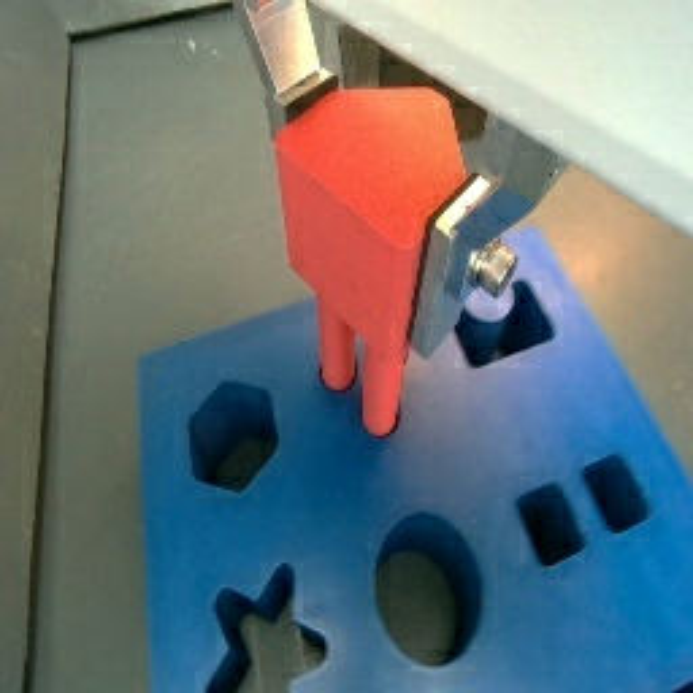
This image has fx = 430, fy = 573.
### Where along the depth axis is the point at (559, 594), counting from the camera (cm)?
Around 16.5 cm.

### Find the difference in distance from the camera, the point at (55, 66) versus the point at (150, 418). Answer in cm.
Around 18.4 cm deeper.

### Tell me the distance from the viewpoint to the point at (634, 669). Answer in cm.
Estimated at 15.4 cm.

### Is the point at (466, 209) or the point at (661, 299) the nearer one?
The point at (466, 209) is closer.

